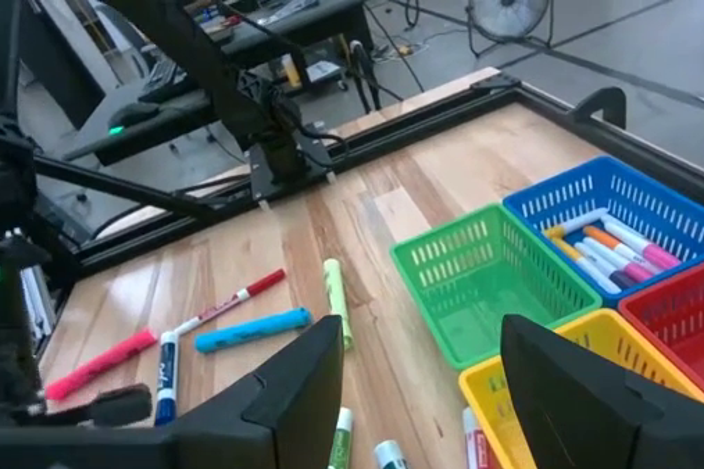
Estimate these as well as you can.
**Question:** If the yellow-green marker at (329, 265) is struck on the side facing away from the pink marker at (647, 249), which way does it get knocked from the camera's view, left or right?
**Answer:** right

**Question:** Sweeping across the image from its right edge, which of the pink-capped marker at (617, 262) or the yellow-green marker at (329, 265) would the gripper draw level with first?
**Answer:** the pink-capped marker

